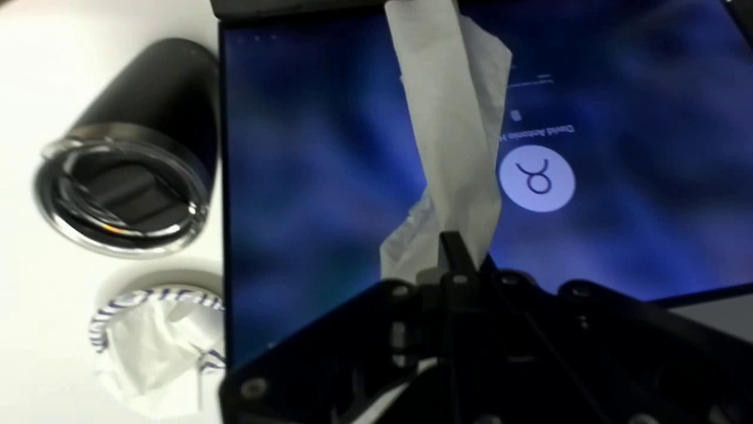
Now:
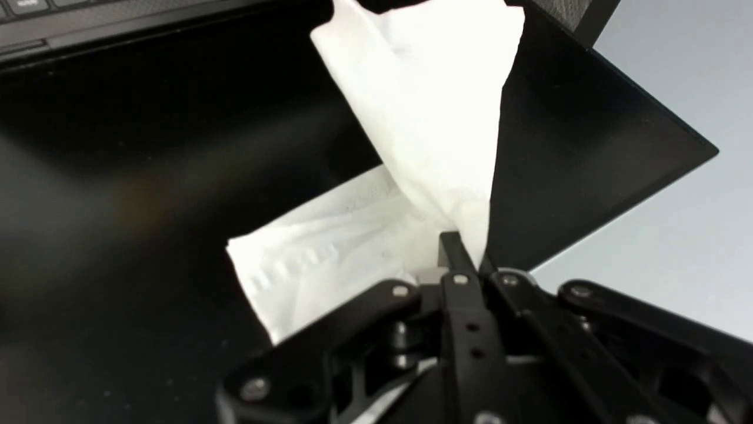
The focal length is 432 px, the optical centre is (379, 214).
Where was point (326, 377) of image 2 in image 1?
on the gripper
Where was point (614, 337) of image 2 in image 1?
on the gripper
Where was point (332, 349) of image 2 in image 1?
on the gripper
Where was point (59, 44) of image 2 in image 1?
[306, 8]
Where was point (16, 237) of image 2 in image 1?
[259, 163]
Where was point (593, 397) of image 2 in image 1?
on the gripper
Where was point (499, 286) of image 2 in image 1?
on the gripper
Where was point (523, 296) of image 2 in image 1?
on the gripper
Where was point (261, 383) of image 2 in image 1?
on the gripper
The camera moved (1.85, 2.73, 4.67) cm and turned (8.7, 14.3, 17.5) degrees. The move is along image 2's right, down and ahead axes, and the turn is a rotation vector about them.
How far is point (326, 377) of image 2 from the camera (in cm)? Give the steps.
Same point in image 1: it moves with the camera, so can't triangulate
Estimated depth ≈ 9.0 cm
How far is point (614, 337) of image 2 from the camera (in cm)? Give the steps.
Same point in image 1: it moves with the camera, so can't triangulate
Estimated depth ≈ 11.2 cm
